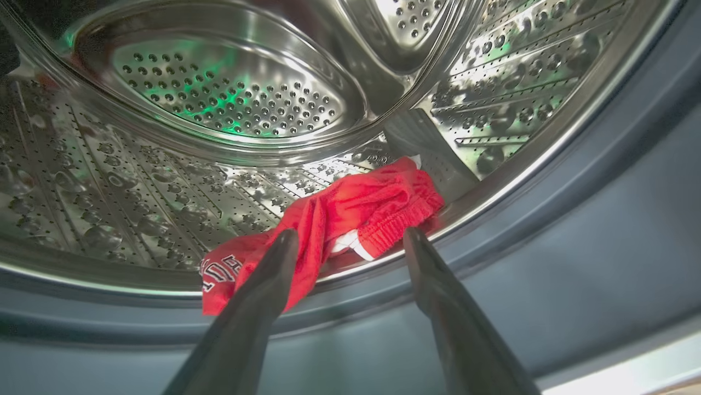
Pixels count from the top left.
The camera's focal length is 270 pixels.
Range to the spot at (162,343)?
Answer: 0.143 m or so.
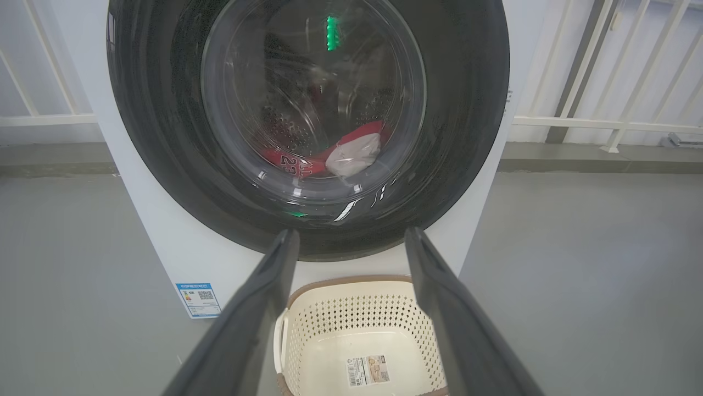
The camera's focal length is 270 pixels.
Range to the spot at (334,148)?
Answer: 0.488 m or so.
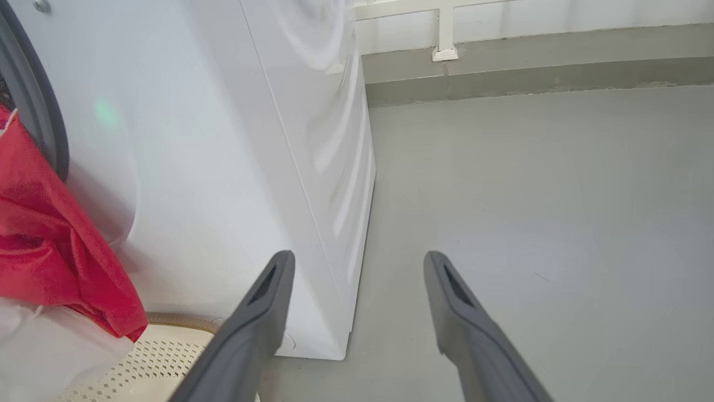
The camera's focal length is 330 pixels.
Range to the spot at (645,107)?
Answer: 0.726 m or so.
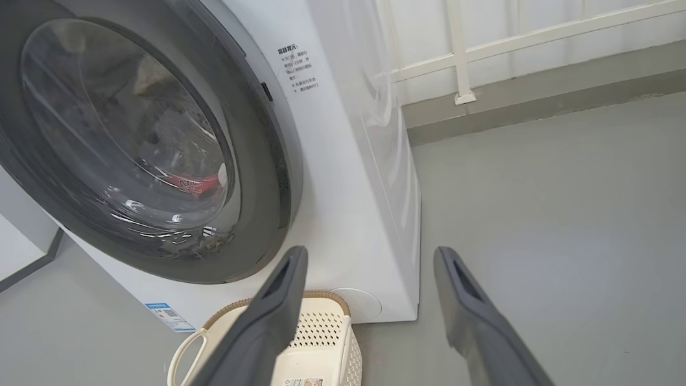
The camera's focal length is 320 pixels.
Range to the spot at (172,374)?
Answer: 0.471 m or so.
